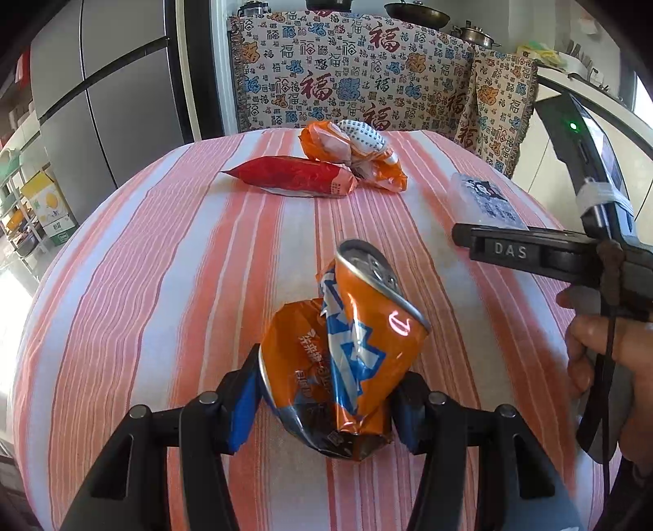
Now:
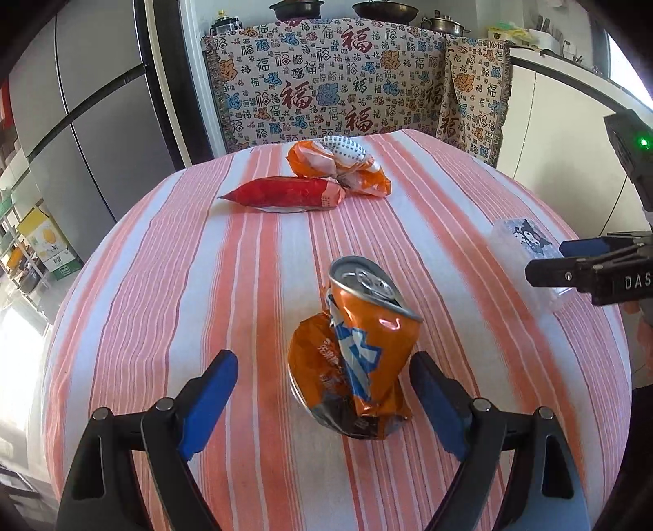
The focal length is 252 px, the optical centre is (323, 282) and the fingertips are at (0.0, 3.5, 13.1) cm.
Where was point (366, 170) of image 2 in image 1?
[382, 161]
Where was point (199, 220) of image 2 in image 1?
[198, 194]
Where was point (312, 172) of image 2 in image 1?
[325, 155]
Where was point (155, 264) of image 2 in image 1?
[145, 236]
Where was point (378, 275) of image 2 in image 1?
[387, 270]
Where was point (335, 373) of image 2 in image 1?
[315, 372]
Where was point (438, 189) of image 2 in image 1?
[454, 193]
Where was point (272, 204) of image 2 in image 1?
[278, 185]
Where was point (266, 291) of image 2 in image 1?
[258, 276]
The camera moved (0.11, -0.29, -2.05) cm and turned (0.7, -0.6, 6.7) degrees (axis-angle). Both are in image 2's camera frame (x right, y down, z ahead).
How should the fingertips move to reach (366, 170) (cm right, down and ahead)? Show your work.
Match in image 1: (382, 161)
Lens distortion: too large to triangulate
Estimated depth ≈ 22.3 cm
Right of the camera ≈ 4.1 cm
Down from the camera ≈ -10.7 cm
Offset = (right, down, depth) − fingertips = (4.1, -10.7, 22.3) − (0.0, 3.5, 13.1) = (4.1, -14.2, 9.2) cm
Would closing now pinch that exact spot? no
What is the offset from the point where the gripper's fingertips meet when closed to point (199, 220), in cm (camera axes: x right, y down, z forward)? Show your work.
Match in image 1: (198, 194)
Lens distortion: too large to triangulate
Estimated depth ≈ 24.2 cm
Right of the camera ≈ -13.3 cm
Down from the camera ≈ -6.7 cm
Offset = (right, down, depth) − fingertips = (-13.3, -6.7, 24.2) − (0.0, 3.5, 13.1) = (-13.3, -10.2, 11.1) cm
Would closing now pinch that exact spot? no
